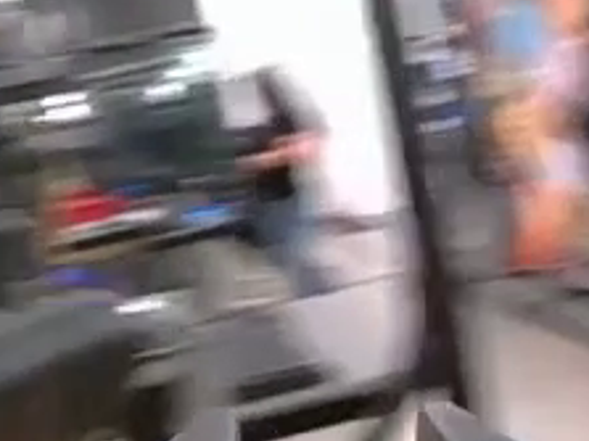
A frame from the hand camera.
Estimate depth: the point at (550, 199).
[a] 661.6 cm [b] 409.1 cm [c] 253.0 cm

b

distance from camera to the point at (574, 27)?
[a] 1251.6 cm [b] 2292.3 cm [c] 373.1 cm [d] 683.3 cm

c

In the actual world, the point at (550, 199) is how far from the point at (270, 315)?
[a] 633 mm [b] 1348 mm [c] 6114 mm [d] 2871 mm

d

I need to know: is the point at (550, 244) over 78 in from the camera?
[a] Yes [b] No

a

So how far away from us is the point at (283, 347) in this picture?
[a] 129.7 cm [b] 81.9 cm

a

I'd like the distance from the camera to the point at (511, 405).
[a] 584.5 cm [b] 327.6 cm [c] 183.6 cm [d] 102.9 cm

b

